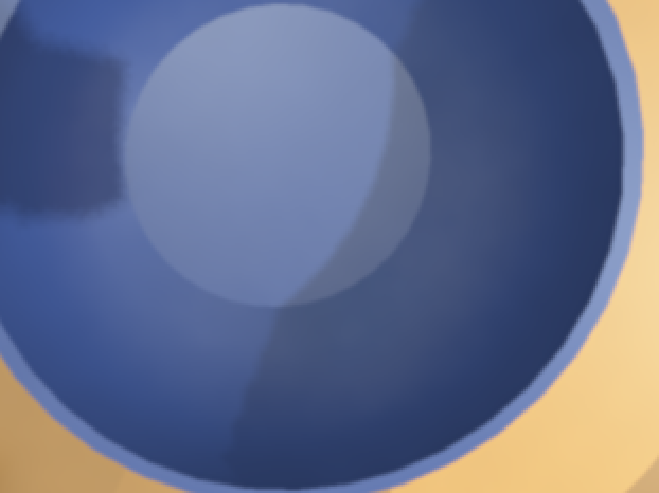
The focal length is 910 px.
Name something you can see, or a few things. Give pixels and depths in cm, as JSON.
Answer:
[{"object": "bowl", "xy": [295, 163], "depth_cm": 17.2}]

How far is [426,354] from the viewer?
0.173 meters

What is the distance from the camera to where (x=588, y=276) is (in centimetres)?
15.4

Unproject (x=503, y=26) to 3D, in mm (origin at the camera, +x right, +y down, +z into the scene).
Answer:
(28, -36, 156)

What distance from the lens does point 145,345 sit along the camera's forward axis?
16.8 cm

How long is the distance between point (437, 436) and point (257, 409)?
3.4 cm

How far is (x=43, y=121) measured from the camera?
15.2 centimetres

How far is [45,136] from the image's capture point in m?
0.153

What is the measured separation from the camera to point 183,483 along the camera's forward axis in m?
0.152

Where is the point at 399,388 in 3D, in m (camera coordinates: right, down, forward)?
(0.013, 0.027, 0.171)

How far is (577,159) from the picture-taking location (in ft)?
0.513

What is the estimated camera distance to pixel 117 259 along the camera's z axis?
0.552 feet
